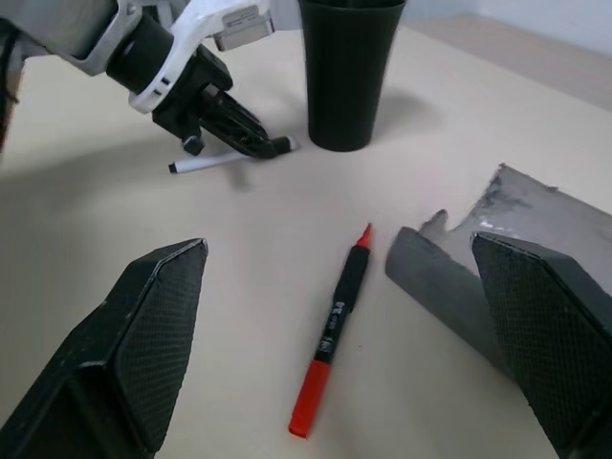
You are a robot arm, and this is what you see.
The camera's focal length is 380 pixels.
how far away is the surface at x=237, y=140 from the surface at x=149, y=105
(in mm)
69
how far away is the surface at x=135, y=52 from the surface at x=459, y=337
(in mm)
251
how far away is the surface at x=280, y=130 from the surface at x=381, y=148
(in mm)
96
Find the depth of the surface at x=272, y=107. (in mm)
389
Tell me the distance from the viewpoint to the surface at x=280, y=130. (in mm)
358
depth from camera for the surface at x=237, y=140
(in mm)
293
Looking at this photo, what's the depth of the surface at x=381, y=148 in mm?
335
